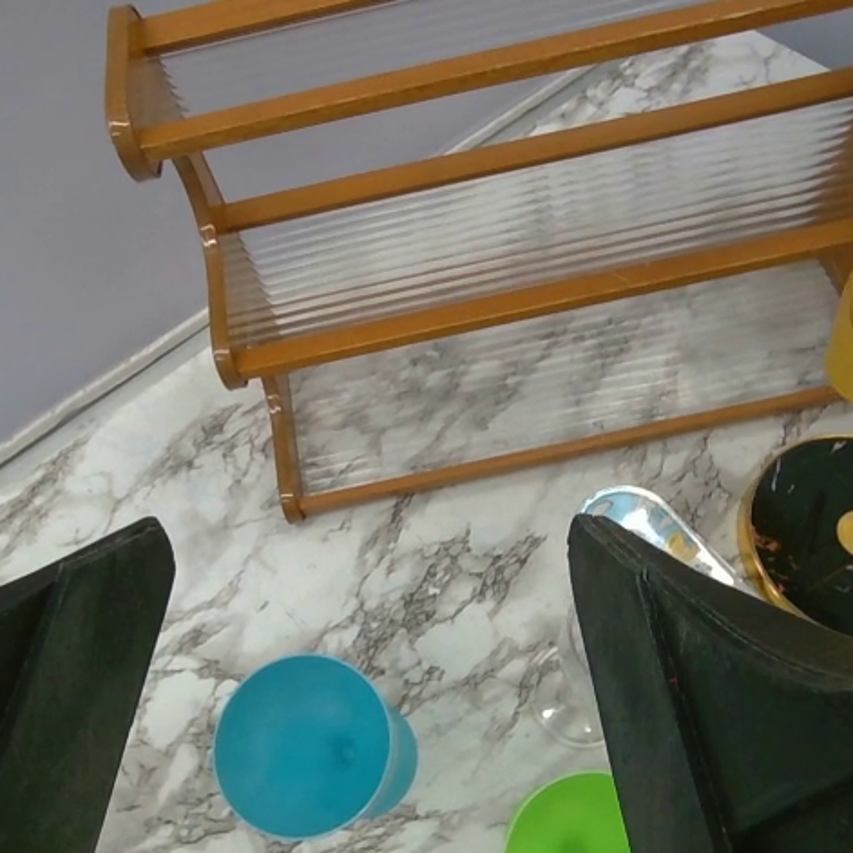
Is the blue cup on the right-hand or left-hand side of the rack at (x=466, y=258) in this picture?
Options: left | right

left

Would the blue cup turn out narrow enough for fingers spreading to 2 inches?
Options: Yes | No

No

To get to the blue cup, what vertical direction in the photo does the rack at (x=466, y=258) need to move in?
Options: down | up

down

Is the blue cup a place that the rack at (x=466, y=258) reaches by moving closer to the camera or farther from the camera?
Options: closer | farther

closer

